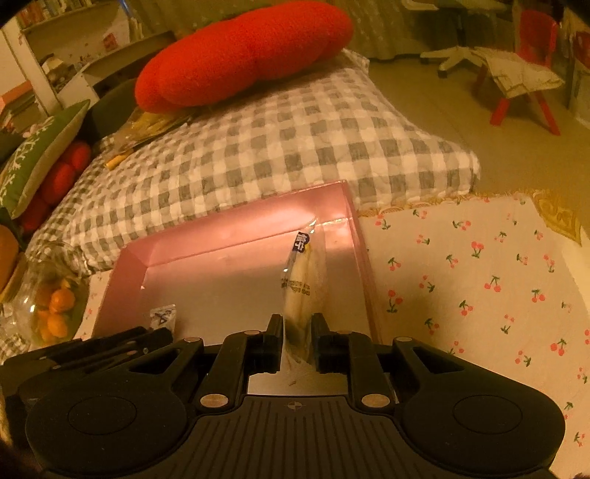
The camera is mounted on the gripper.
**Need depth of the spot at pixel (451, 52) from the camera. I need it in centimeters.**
108.3 centimeters from the camera.

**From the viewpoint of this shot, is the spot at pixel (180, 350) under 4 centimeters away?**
no

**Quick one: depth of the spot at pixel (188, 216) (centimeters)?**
Estimated at 28.1 centimeters.

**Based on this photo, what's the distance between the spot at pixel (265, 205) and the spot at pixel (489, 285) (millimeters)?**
Close to 202 millimeters.

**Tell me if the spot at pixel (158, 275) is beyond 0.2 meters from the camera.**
yes

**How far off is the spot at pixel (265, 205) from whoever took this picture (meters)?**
0.245 meters or so.

